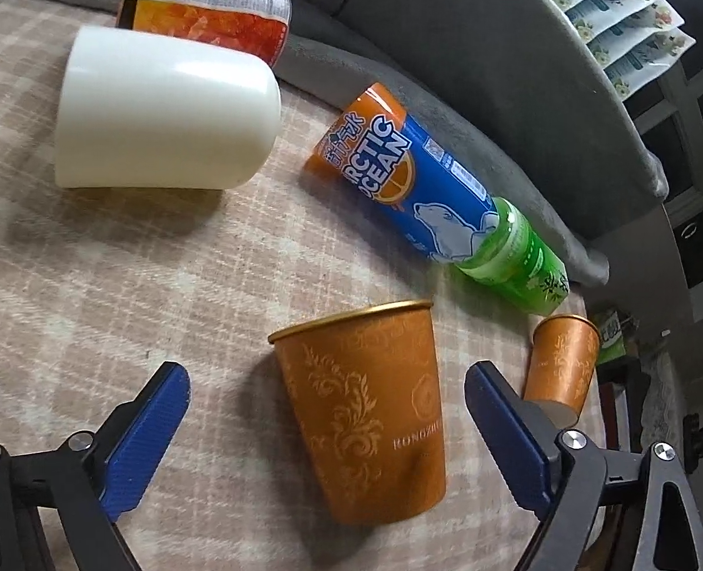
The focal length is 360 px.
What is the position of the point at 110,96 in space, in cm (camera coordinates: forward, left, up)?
(9.2, 8.3, 6.5)

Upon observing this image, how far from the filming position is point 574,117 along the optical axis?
29.4cm

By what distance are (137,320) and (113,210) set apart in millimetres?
54

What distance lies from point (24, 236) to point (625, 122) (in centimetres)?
50.3

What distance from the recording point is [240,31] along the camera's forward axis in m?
0.145

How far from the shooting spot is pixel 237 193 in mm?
186

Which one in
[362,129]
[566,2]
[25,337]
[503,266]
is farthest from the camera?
[566,2]

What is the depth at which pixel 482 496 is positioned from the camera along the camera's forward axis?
0.207 m

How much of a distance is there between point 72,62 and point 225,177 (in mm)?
87

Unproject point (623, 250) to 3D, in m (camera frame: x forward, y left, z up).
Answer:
(0.479, -0.456, 0.050)

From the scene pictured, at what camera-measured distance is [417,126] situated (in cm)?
20.7

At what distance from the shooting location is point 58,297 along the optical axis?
11.2 cm

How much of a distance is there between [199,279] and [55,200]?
8.1 centimetres

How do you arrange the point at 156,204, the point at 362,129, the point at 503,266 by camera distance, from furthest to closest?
the point at 503,266 > the point at 362,129 > the point at 156,204

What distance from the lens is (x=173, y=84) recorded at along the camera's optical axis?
0.107 meters

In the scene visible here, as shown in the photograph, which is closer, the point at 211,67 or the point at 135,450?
the point at 135,450

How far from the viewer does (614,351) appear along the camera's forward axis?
1.998 feet

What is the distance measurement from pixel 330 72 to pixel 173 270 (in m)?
0.188

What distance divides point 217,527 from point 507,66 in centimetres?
38.0

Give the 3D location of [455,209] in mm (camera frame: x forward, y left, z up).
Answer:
(211, -64, 45)

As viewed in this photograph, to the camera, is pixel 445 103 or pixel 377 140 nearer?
pixel 377 140

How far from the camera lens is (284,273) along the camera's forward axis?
0.612 feet

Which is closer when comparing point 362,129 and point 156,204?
point 156,204
